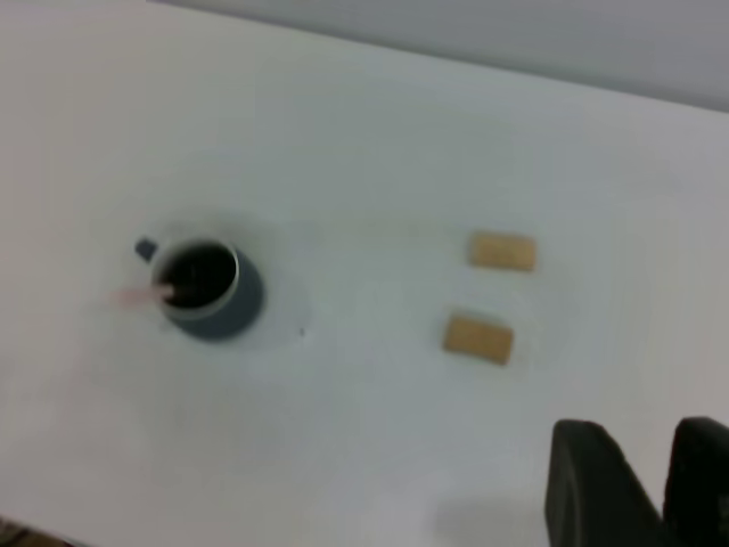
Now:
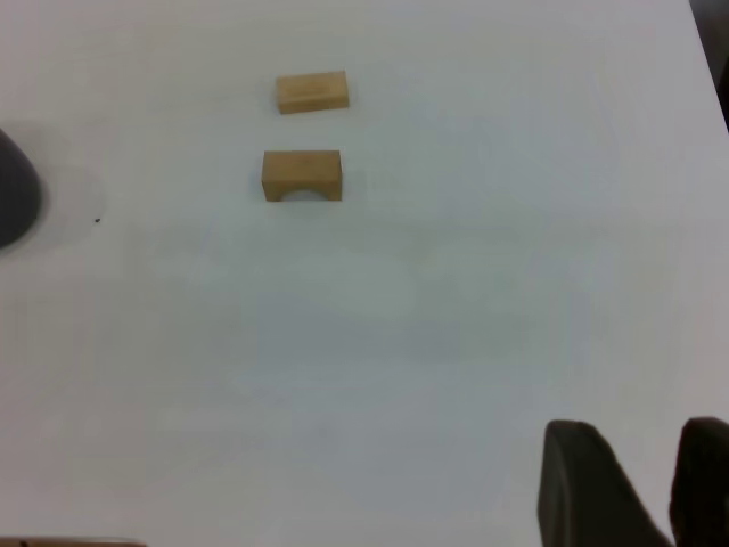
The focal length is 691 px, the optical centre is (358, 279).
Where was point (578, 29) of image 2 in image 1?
out of view
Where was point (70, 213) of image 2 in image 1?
[283, 318]
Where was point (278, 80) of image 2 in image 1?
[476, 233]
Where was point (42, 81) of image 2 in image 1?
[278, 179]
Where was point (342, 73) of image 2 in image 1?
[532, 242]
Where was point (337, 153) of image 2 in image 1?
[511, 331]
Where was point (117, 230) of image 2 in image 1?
[317, 344]
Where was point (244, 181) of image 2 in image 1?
[426, 325]
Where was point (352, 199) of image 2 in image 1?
[515, 366]
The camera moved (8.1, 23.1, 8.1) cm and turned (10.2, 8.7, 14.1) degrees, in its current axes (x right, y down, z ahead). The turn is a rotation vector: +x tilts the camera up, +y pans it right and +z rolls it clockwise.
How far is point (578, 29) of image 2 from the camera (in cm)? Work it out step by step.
In image 1: out of view, so can't triangulate
Depth ~ 63.2 cm
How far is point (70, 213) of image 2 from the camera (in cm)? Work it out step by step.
In image 1: (283, 318)
Lens distortion: small
Corrected for the turn = (283, 318) rotated by (-10.2, -8.7, -14.1) degrees = (199, 478)
Shift in y = 478 - 213 = 265 px
Pixels from centre = 478 - 279 = 199 px
Depth = (focal length * move down - pixels from centre * move ahead) / shift = (691 * 23.1 - 199 * 8.1) / 265 = (15962.1 - 1611.9) / 265 = 14350.2 / 265 = 54.2 cm
